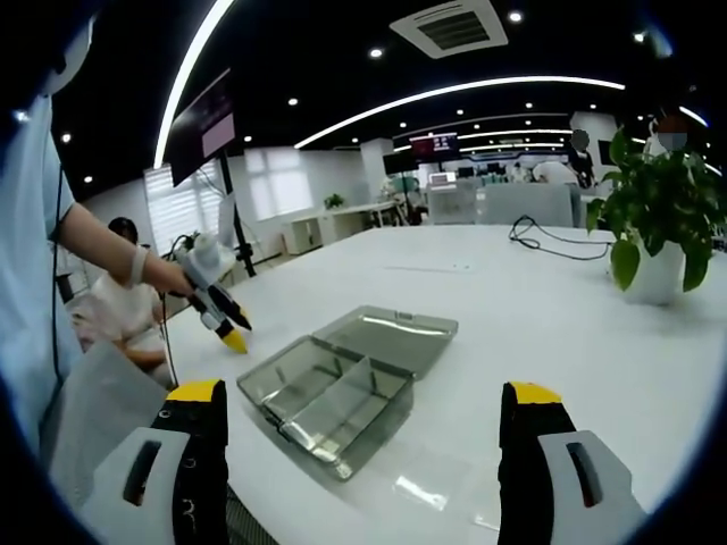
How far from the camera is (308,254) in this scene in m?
1.03

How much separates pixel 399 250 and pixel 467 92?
14.499 ft

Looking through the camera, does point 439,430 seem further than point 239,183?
No

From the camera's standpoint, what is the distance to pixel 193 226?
12.305 feet

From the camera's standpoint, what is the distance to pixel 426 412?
0.21 meters

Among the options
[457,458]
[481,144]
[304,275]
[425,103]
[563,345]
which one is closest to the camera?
[457,458]

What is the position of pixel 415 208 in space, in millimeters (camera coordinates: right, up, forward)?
(854, 1172, 3890)

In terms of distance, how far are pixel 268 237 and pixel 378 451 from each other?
515.7 cm

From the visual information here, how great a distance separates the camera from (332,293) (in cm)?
55.4

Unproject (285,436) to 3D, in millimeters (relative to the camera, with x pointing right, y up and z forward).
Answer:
(-69, -139, 169)

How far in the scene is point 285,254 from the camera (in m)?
5.02

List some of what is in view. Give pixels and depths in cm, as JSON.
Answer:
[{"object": "box", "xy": [329, 400], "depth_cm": 19.9}]

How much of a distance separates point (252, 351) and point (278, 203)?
5122 mm

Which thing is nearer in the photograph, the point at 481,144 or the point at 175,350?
the point at 175,350

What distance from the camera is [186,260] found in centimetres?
29.3

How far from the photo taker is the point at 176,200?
3.44 meters

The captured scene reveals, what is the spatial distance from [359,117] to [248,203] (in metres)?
2.87

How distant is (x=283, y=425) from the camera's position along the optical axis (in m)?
0.16
